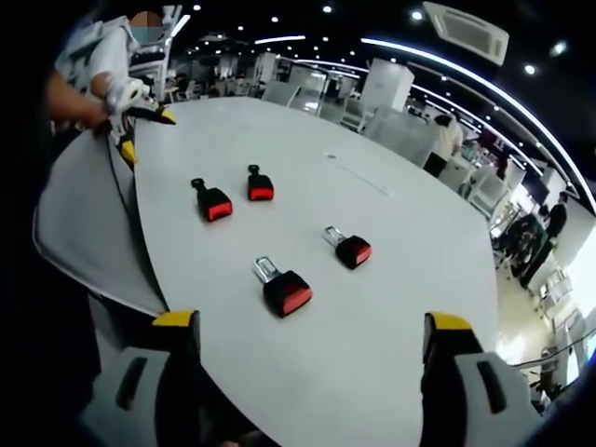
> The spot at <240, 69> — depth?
Approx. 161 in
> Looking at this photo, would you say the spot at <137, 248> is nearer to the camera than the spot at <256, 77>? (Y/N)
Y
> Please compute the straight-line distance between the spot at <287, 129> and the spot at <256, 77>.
Approx. 222 in
